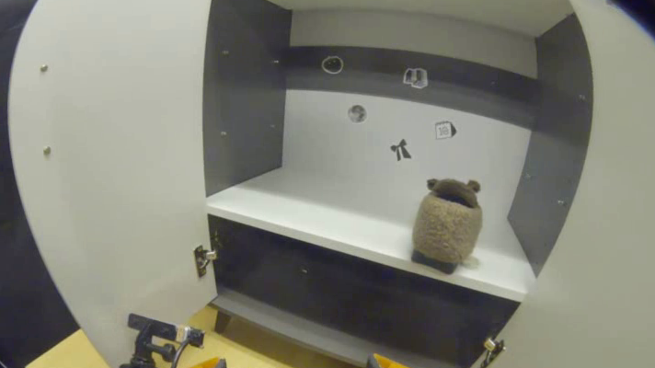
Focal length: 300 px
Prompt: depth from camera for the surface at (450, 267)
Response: Approximately 30.0 cm.

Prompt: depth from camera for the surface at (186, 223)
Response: Approximately 39.0 cm.

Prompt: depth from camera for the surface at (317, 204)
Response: Approximately 47.2 cm.

